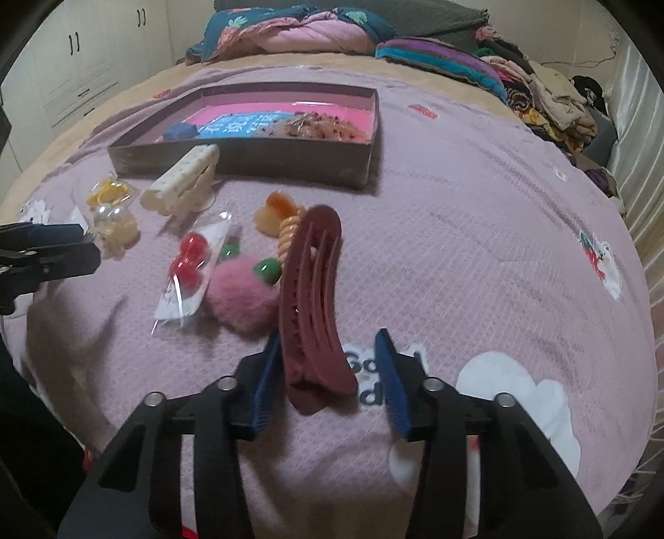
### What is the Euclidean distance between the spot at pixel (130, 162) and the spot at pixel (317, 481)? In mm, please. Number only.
325

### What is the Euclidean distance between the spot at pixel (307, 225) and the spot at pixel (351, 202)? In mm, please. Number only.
62

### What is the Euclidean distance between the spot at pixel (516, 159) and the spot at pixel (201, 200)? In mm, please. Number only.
409

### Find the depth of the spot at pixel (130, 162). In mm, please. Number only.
198

